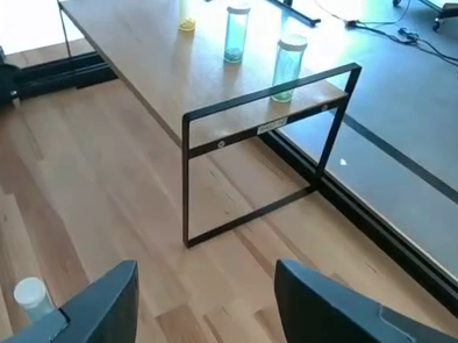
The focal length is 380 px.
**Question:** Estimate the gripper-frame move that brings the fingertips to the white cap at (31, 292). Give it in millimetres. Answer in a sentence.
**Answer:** That's 141mm to the left, 132mm down and 192mm forward.

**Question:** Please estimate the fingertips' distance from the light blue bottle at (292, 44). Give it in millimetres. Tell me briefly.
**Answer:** Approximately 306mm.

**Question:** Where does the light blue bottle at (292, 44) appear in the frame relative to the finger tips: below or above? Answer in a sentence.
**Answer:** The light blue bottle at (292, 44) appears above the finger tips in the frame.

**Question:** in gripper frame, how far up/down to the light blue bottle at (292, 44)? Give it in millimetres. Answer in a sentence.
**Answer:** For the arm to point straight at the light blue bottle at (292, 44), its up/down shift in the gripper's frame is 77mm up.

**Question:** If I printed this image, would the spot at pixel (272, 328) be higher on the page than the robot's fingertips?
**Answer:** No.

